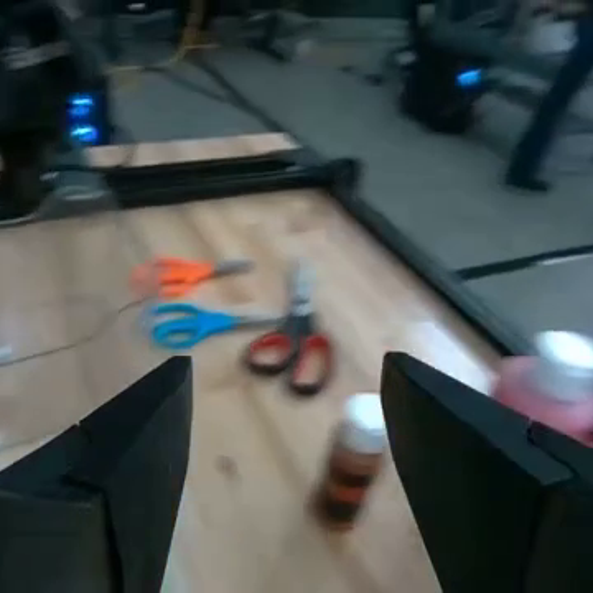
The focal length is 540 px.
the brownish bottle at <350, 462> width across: 3 centimetres
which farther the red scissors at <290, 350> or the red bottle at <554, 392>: The red scissors
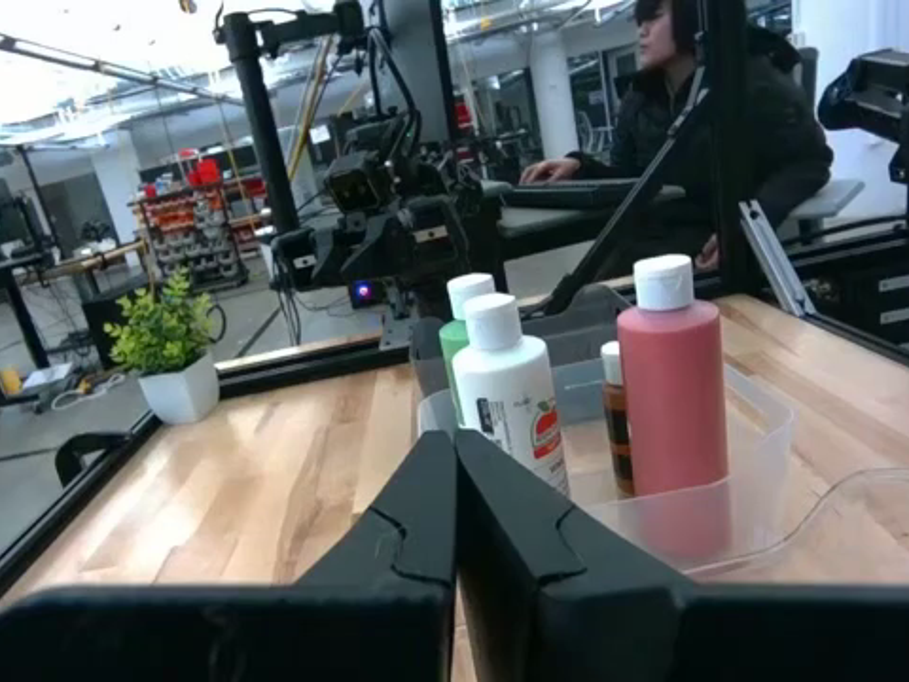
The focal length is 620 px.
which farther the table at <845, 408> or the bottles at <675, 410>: The table
